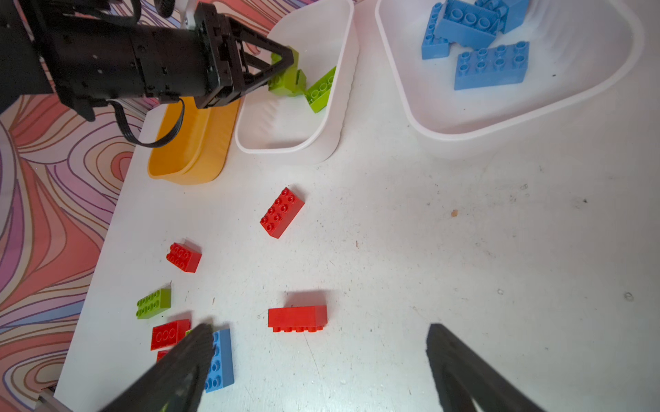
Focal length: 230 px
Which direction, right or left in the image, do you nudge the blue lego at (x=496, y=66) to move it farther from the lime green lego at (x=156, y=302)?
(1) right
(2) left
(1) right

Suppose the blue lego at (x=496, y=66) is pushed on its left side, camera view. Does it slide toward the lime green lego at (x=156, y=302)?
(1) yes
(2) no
(2) no

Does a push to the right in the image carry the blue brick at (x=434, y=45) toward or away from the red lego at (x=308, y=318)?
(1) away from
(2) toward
(1) away from

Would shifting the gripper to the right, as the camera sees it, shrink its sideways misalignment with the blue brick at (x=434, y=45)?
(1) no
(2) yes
(2) yes

